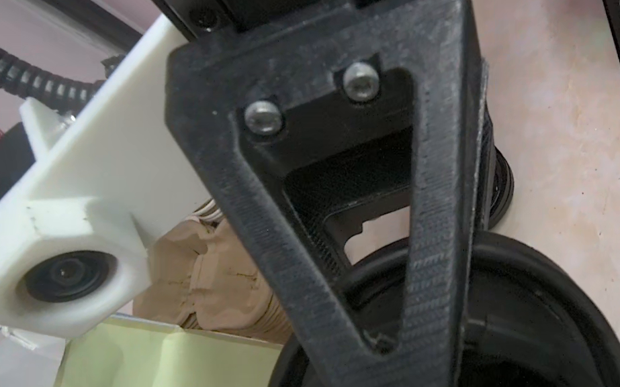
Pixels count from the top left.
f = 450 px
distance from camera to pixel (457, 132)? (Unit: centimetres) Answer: 8.0
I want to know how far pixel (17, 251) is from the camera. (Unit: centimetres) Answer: 13.4
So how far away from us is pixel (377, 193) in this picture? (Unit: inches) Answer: 4.5
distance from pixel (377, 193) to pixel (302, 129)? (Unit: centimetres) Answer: 2.6
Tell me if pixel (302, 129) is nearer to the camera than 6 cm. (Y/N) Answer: N
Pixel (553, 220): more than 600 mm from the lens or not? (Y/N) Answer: N
